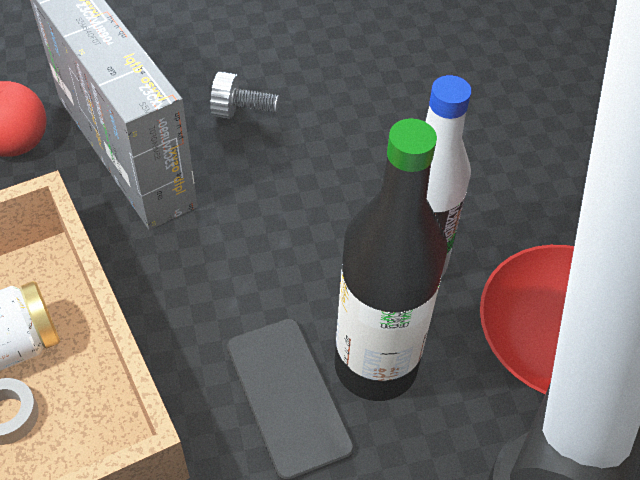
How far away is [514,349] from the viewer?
2.640 feet

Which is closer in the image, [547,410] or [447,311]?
[547,410]

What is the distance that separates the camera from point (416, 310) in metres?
0.663

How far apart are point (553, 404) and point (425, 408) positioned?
0.206 m

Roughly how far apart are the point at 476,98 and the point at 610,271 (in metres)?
0.581

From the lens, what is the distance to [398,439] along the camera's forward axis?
0.758 metres

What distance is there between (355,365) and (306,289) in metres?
0.127

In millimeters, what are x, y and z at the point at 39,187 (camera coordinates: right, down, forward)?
(-257, -48, 814)

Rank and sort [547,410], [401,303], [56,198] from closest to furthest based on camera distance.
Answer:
1. [547,410]
2. [401,303]
3. [56,198]

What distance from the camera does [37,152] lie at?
937 millimetres

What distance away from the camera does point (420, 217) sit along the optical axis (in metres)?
0.604

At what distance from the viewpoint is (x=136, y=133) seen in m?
0.772

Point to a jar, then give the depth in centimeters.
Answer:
[24,324], 74.6 centimeters

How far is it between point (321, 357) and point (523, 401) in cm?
18.3

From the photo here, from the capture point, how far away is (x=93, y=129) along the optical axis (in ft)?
2.928

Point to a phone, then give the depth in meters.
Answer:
(289, 400), 0.768 meters

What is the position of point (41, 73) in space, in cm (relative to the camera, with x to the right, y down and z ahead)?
(-31.6, -18.9, 100.6)

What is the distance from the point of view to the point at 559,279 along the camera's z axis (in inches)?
33.23

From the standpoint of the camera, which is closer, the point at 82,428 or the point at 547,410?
the point at 547,410
